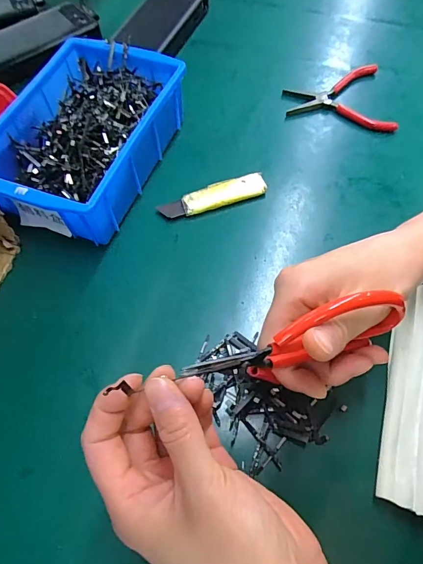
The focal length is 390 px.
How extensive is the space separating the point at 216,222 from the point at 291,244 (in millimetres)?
74

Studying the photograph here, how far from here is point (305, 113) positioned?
1.442 feet

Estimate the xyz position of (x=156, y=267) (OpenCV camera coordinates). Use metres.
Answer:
(-0.050, -0.013, 0.351)

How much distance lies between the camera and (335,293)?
0.224m

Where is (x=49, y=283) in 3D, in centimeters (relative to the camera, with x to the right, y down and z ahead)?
(-14.5, 0.2, 34.9)

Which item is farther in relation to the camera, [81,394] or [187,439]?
[81,394]

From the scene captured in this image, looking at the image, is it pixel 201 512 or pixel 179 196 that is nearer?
pixel 201 512

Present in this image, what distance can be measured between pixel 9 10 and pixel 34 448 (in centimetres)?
56.6

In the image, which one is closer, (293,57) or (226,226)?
(226,226)

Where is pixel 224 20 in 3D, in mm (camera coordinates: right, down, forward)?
(18, -355, 535)

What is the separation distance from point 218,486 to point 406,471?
0.158 m

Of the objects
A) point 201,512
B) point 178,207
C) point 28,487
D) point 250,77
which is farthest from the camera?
point 250,77

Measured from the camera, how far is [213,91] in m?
0.467

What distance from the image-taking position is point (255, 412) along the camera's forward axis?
0.286m

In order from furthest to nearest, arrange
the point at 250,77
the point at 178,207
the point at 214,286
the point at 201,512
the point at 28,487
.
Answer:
the point at 250,77 → the point at 178,207 → the point at 214,286 → the point at 28,487 → the point at 201,512

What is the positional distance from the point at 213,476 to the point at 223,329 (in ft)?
0.512

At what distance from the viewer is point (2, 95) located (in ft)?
1.266

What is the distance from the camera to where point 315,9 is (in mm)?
543

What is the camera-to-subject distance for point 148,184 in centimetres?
39.9

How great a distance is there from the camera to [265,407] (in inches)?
11.25

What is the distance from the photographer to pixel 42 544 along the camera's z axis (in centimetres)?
26.0

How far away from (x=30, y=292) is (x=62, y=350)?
69 millimetres

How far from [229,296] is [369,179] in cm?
19.2
